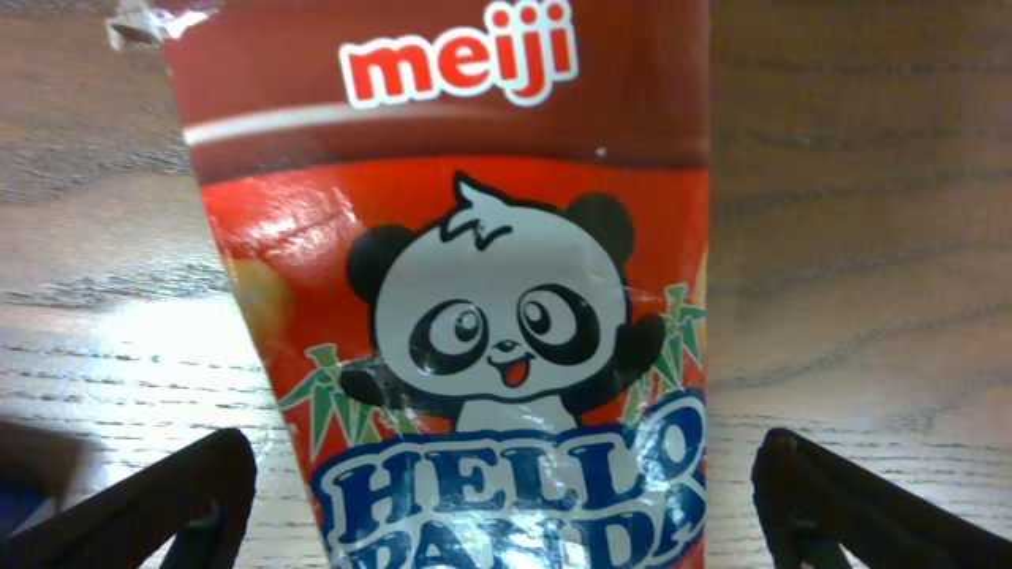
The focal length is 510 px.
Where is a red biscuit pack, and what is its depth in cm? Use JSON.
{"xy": [448, 144], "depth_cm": 5.2}
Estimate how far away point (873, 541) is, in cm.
6.8
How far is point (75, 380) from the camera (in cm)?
10.0
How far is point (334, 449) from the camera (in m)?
0.062
